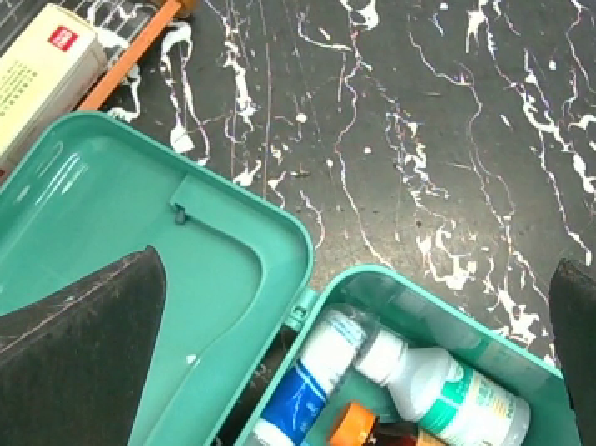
To grasp the white bottle at 442,395, the gripper must open about 4.2 cm.
The orange cap at 357,423 and the white bottle at 442,395 are 4.9 cm apart.
Based on the photo, the length of the white bottle at 442,395 is estimated at 10.1 cm.
The depth of the orange cap is 35.9 cm.
